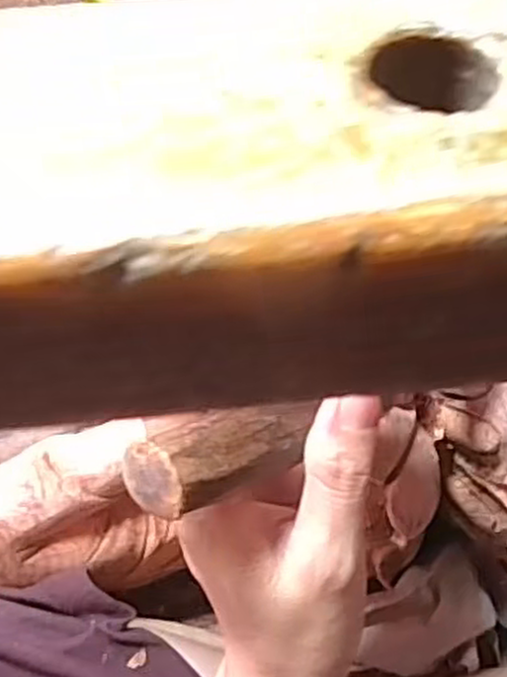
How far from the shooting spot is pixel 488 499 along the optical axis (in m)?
0.352

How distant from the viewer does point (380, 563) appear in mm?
357

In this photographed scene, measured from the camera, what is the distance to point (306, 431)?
0.718 feet

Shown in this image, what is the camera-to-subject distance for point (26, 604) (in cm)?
33.8

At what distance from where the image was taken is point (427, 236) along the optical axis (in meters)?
0.066

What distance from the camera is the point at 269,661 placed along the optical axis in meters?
0.228

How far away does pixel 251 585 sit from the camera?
0.220 m

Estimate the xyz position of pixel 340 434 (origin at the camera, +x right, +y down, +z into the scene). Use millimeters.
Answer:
(25, 28, 214)

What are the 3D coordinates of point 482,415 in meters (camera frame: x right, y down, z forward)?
(0.098, 0.034, 0.323)

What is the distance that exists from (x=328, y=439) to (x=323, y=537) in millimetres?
28

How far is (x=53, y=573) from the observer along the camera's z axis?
1.141 feet

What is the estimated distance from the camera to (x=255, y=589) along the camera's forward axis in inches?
8.66

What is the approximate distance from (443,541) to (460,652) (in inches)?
2.76

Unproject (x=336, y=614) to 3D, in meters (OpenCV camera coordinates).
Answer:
(0.025, 0.084, 0.221)
